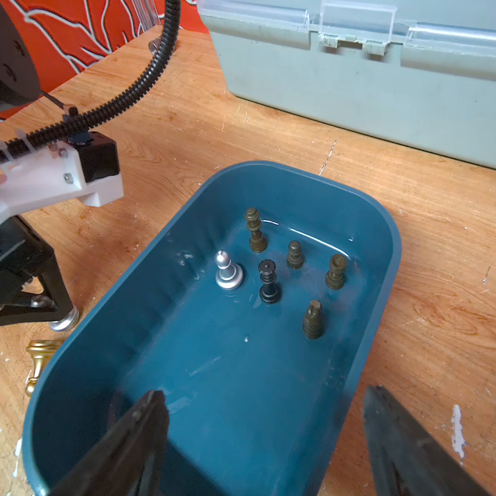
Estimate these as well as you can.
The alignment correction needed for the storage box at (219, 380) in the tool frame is 3.6 cm to the left and 9.6 cm down.
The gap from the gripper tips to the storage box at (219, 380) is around 13.4 cm.
